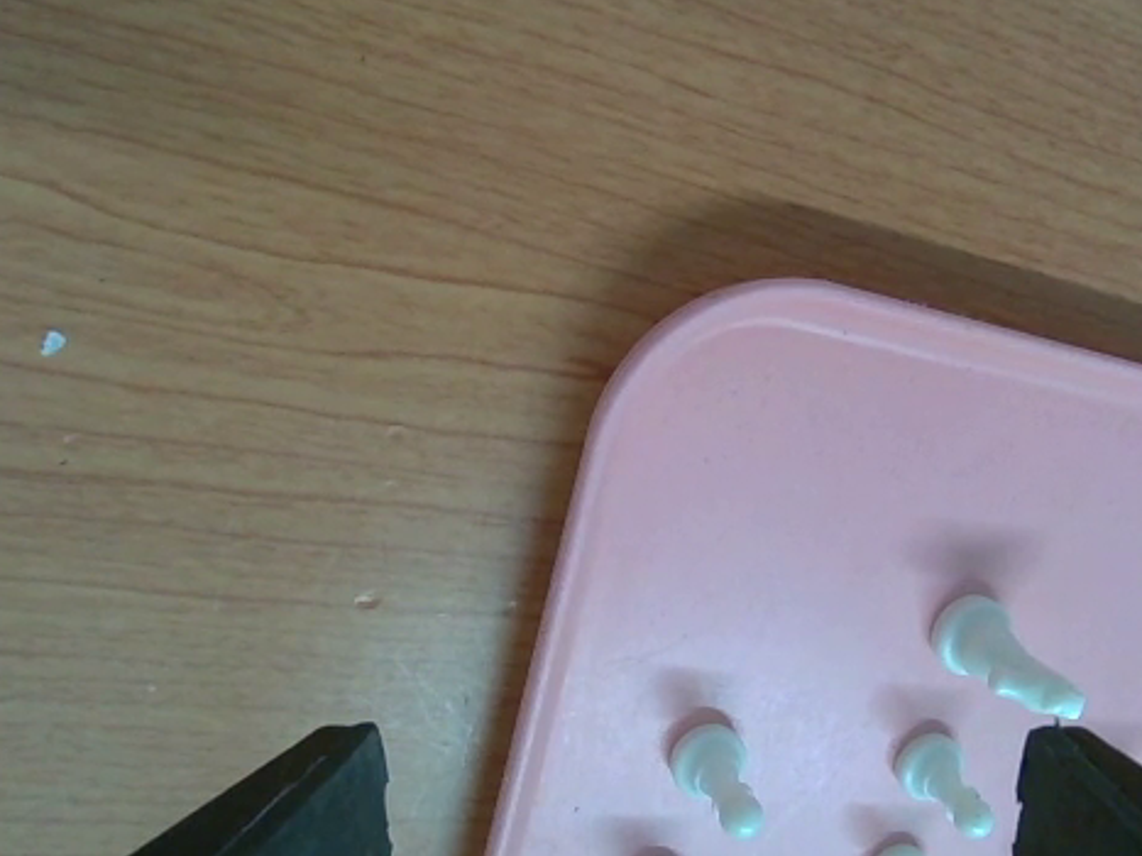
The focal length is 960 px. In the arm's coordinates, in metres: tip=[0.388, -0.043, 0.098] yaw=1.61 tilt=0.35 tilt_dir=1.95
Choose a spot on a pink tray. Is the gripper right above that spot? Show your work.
Pink tray: at (817, 461)
Where the gripper would land: (564, 520)
Gap right in the picture ≈ 0.051 m
Gap up in the picture ≈ 0.001 m
Picture right, in the arm's axes = (cos(yaw), sin(yaw)) = (cos(1.61), sin(1.61)) = (-0.039, 0.999)
Picture up, in the arm's axes = (-sin(yaw), cos(yaw)) = (-0.999, -0.039)
Move = gap right × picture right + gap up × picture up = 0.051 × (-0.039, 0.999) + 0.001 × (-0.999, -0.039) = (-0.003, 0.051) m
New position = tip + move = (0.388, -0.043) + (-0.003, 0.051) = (0.385, 0.008) m
Length of the move = √((-0.003)² + 0.051²) = 0.051 m
Lined up (within 0.02 m)? 0.051 ≥ 0.02, so no
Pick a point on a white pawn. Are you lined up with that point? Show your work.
White pawn: at (969, 637)
Where the gripper would land: (564, 520)
Gap right in the picture ≈ 0.084 m
Gap up in the picture ≈ -0.038 m
Picture right, in the arm's axes = (cos(yaw), sin(yaw)) = (cos(1.61), sin(1.61)) = (-0.039, 0.999)
Picture up, in the arm's axes = (-sin(yaw), cos(yaw)) = (-0.999, -0.039)
Move = gap right × picture right + gap up × picture up = 0.084 × (-0.039, 0.999) + (-0.038) × (-0.999, -0.039) = (0.035, 0.085) m
New position = tip + move = (0.388, -0.043) + (0.035, 0.085) = (0.423, 0.042) m
Length of the move = √(0.035² + 0.085²) = 0.092 m
Lined up (within 0.02 m)? 0.092 ≥ 0.02, so no
